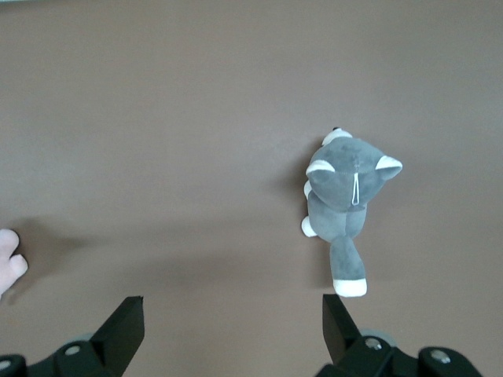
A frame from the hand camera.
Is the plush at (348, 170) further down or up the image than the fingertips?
The plush at (348, 170) is further up in the image.
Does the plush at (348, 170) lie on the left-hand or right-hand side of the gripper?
Right, I think.
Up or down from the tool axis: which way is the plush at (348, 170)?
It's up.
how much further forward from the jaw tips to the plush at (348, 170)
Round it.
11 inches.
